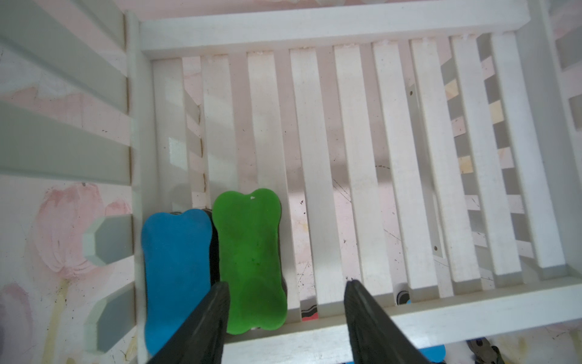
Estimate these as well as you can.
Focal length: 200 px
Please work out how wide the green eraser at column 245, row 215 is.
A: 33mm
B: 60mm
A
I want to know how far the green eraser at column 245, row 215 is from the camera.
A: 114mm
B: 28mm
C: 14mm
D: 57mm
A
